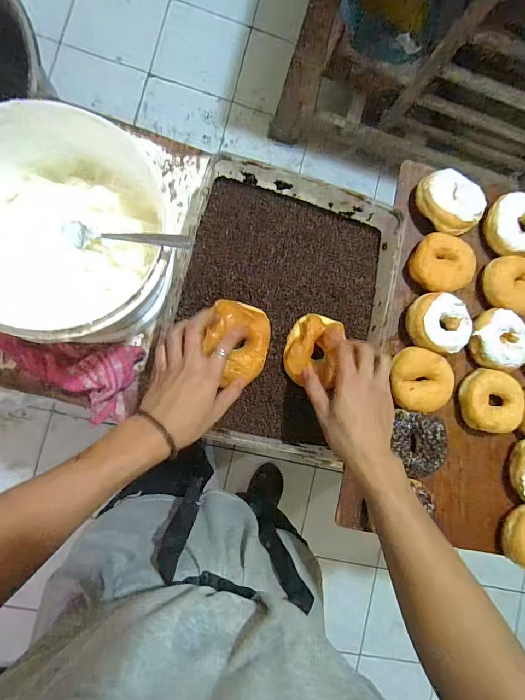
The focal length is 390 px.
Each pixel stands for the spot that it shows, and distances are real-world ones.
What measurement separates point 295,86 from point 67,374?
1.261 m

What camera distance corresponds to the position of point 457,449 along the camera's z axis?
597mm

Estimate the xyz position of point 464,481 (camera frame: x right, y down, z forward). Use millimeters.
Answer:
(311, 203, 596)

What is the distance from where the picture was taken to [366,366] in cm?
44.9

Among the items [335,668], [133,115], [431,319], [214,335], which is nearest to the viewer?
[335,668]

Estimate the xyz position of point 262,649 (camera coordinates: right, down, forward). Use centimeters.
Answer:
(0.0, 21.0, 27.1)

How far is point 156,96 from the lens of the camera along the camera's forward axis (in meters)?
1.434

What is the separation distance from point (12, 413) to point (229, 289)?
3.682ft

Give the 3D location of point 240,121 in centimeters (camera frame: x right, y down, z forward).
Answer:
(-8.2, -86.8, 146.8)

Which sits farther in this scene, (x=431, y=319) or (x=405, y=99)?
(x=405, y=99)

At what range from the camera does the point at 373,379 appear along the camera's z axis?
0.447 metres

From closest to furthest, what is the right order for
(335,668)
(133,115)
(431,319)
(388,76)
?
1. (335,668)
2. (431,319)
3. (388,76)
4. (133,115)

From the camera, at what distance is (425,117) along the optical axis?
1.314 meters

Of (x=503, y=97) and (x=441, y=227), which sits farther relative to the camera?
(x=503, y=97)

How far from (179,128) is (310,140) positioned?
1.599ft

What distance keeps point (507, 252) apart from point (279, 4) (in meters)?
1.611

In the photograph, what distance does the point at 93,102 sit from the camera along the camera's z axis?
1.350m

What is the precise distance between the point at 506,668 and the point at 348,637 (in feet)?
3.643

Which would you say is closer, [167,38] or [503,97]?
[503,97]

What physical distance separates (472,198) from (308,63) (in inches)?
36.86

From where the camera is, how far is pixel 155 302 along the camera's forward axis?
525 mm

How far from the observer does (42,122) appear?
0.390 metres

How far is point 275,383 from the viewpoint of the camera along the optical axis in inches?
20.65
